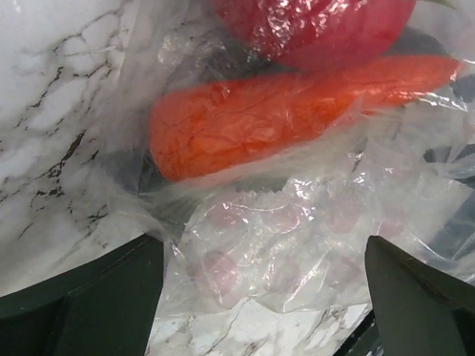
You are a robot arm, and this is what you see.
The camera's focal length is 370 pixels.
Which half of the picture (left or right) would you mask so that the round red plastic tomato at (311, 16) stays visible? left
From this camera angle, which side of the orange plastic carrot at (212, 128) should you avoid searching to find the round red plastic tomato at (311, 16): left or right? left
